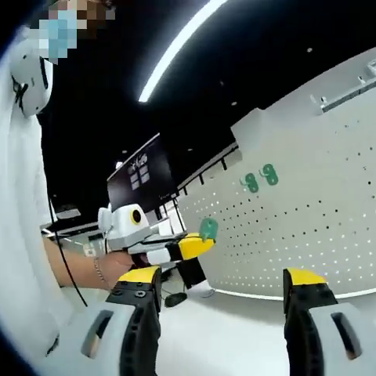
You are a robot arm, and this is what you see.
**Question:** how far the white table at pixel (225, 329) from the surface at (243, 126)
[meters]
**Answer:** around 3.258 meters

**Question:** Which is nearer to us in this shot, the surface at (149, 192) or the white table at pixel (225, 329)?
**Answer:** the white table at pixel (225, 329)

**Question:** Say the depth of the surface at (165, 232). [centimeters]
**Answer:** around 91.1 centimeters

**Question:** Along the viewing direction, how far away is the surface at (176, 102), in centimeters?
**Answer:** around 247.6 centimeters

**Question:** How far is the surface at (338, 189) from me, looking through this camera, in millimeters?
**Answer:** around 193 millimeters

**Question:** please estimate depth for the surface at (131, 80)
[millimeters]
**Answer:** around 1780 millimeters

